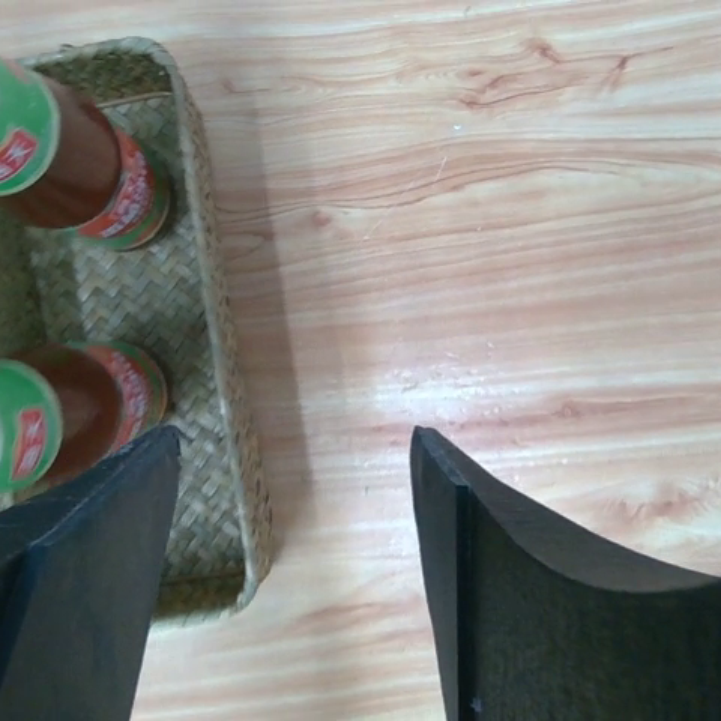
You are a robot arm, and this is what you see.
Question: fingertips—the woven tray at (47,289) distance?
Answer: My estimate: 235 millimetres.

